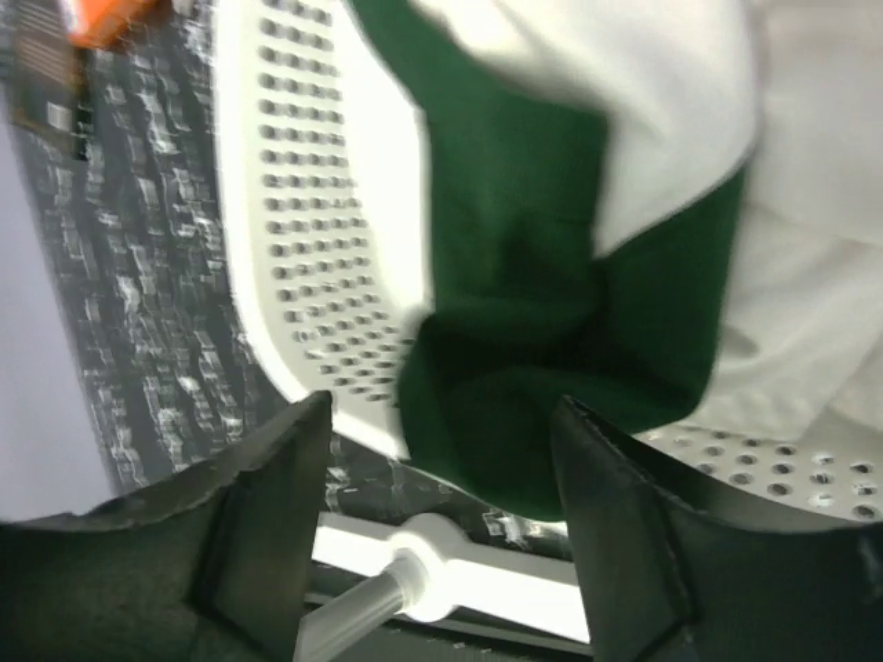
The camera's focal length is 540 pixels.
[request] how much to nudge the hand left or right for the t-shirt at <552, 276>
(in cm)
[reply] 3.0 right
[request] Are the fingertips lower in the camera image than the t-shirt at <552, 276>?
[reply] yes
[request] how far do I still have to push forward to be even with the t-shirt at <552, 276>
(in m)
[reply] 0.025
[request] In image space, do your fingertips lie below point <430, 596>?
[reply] no
